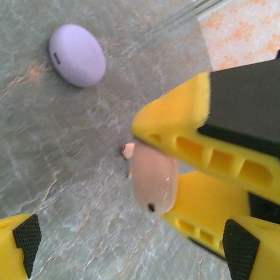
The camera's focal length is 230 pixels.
the closed lilac case at pixel <76, 55> depth value (centimeters) = 16.7
range to point <259, 266> (centimeters) = 6.9
camera depth of point <233, 49> (centimeters) = 66.7
measured depth of point <7, 170> (centimeters) = 12.5
